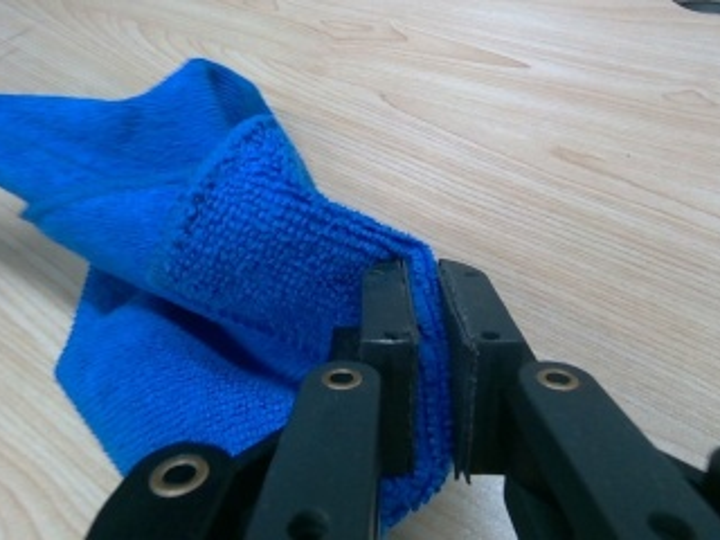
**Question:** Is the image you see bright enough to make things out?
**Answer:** Yes, the scene is well lit, though the picture looks a little soft.

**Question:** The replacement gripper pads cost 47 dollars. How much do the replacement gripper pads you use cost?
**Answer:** They cost 47 dollars.

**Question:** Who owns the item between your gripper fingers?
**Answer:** I can't tell from the photo.

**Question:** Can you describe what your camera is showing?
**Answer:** My black gripper is pinching a crumpled blue cloth above a light surface with a wood-grain look.

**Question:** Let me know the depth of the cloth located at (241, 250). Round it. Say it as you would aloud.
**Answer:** eleven centimetres

